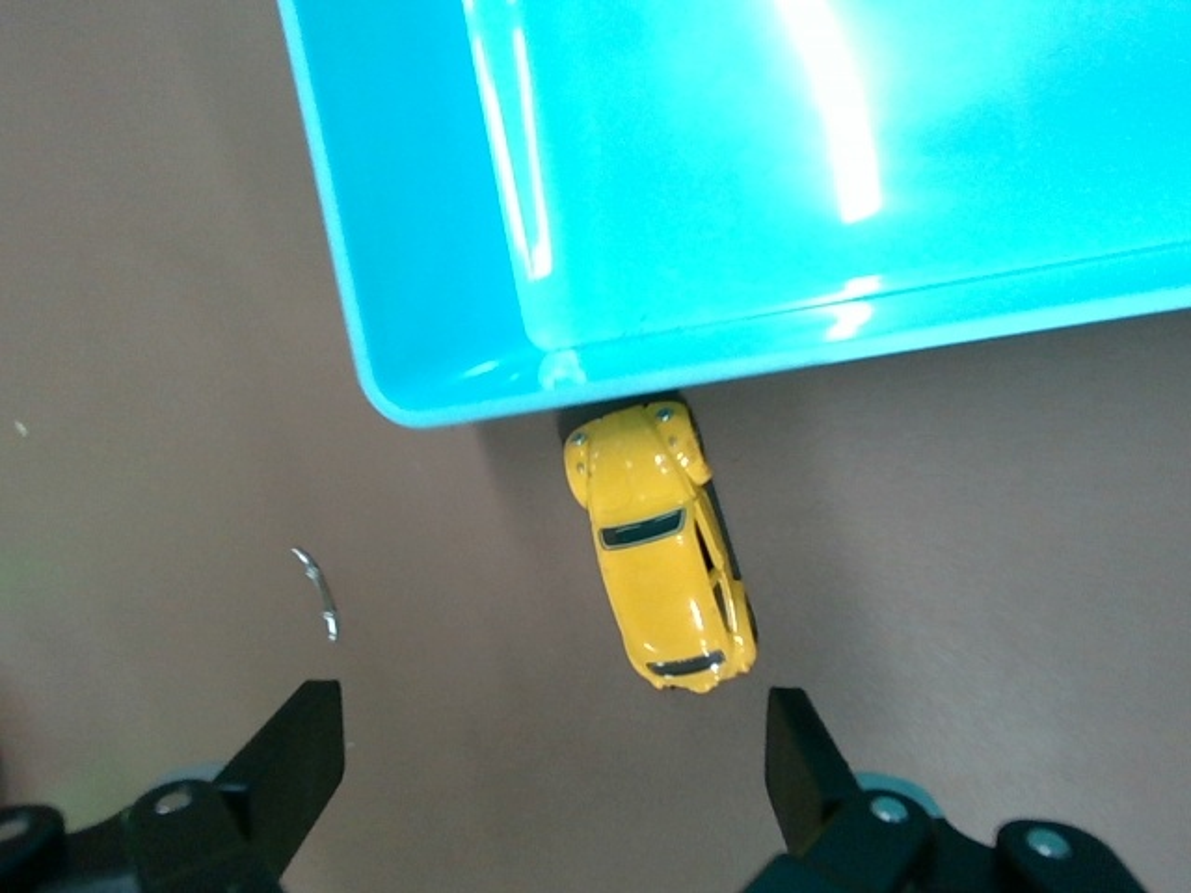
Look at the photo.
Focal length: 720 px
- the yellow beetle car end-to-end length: 10.1 centimeters.
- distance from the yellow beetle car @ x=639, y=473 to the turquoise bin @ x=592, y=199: 9.6 centimeters.
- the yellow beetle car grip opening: 4.4 centimeters.
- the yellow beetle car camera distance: 24.1 centimeters.
